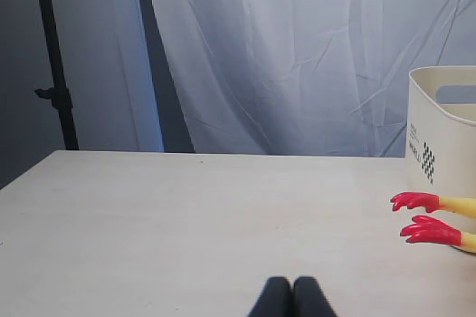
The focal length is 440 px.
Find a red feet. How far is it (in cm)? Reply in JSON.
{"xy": [413, 200], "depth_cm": 39.0}
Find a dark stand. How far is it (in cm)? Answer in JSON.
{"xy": [59, 95], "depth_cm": 77.1}
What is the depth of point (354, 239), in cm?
49.3
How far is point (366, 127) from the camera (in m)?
0.844
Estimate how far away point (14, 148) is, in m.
1.015
